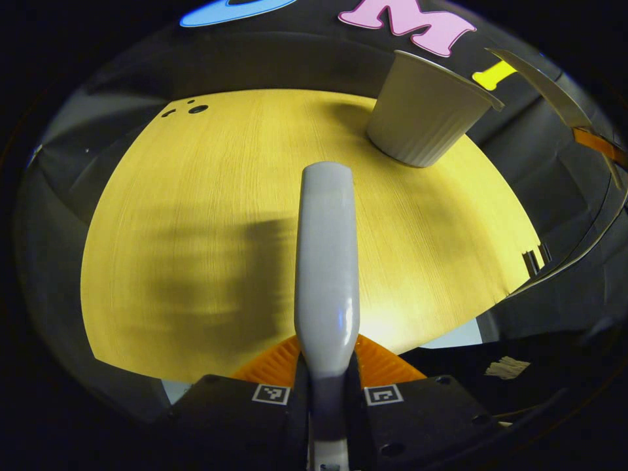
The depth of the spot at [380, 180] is 13 inches.
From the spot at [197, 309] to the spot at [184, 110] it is 21 inches.
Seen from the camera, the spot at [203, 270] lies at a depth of 9 inches.
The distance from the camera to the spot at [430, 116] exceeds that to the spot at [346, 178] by 4 inches.
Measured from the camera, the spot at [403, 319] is 9 inches away.
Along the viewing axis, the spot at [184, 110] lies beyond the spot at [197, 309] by 7 inches.
